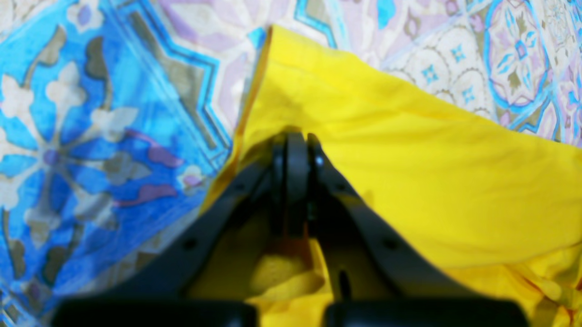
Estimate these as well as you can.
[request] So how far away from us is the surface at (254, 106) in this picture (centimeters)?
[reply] ~10.6 centimeters
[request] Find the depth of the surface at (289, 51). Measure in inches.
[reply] ~4.3 inches
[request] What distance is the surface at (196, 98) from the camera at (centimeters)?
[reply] ~9.8 centimeters
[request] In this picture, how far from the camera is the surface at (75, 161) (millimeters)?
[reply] ~88 millimeters
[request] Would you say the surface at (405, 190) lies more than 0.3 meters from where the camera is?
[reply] nope
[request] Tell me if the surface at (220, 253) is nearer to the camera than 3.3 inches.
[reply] yep
